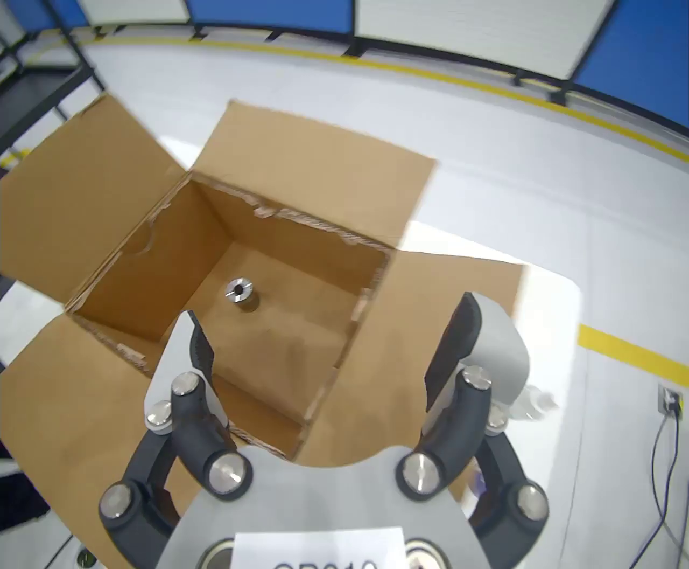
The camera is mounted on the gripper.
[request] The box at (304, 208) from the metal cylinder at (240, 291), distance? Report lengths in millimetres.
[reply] Around 170 millimetres.
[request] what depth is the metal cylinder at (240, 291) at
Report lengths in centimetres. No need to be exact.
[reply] 40 centimetres.
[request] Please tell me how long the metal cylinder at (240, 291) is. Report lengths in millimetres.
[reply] I make the metal cylinder at (240, 291) about 58 millimetres.
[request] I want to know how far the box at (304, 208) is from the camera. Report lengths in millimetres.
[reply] Roughly 314 millimetres from the viewpoint.
